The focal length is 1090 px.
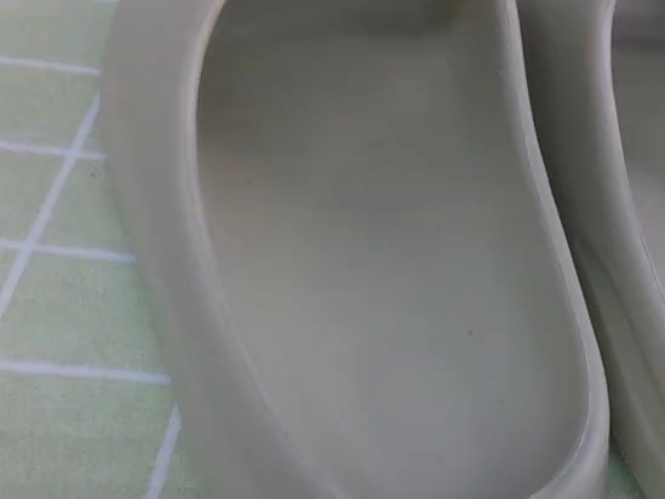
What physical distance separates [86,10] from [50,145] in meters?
0.07

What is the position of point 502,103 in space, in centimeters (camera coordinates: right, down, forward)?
(4.2, -3.6, 27.2)

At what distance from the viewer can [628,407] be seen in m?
0.24

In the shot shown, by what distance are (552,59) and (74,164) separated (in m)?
0.13

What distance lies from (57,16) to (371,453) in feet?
0.68

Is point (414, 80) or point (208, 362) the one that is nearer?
point (208, 362)

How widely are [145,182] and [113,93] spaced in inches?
1.89

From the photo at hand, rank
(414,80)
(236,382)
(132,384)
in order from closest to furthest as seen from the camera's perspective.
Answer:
(236,382) < (132,384) < (414,80)

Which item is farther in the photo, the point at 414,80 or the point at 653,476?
the point at 414,80

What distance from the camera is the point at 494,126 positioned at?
0.27 meters

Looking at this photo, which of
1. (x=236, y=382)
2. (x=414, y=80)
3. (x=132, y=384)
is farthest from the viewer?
(x=414, y=80)

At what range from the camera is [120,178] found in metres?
0.28

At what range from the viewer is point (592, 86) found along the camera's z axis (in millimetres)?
269

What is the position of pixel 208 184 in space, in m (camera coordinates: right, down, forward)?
(-0.030, -0.016, 0.282)

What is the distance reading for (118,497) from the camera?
9.34 inches

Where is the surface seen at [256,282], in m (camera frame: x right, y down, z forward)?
(-0.018, 0.008, 0.263)

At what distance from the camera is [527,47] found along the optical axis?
1.003 feet

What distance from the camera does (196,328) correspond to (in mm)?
227

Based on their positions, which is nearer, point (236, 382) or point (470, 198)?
point (236, 382)

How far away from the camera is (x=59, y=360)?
26.5cm

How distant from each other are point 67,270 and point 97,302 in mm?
14

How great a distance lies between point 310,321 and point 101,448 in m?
0.05

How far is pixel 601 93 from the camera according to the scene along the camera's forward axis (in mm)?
268
